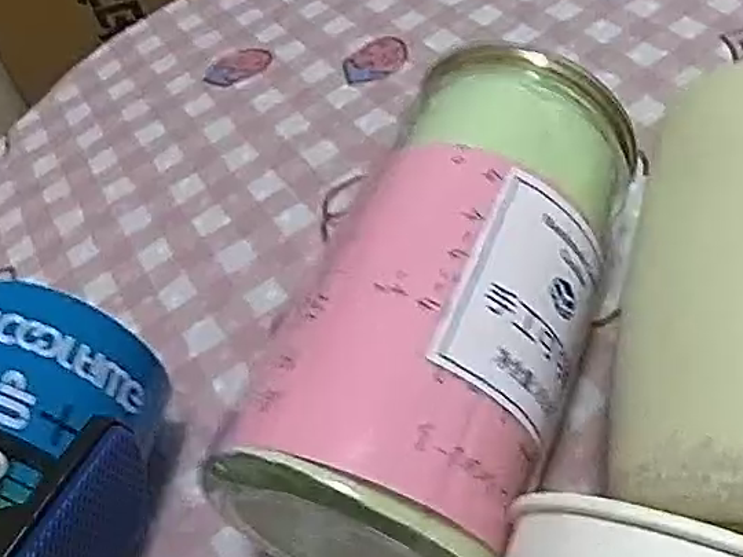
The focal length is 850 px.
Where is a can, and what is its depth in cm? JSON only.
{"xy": [402, 409], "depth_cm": 15.6}
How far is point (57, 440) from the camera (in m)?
0.18
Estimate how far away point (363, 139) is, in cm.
31.7
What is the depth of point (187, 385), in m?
0.25
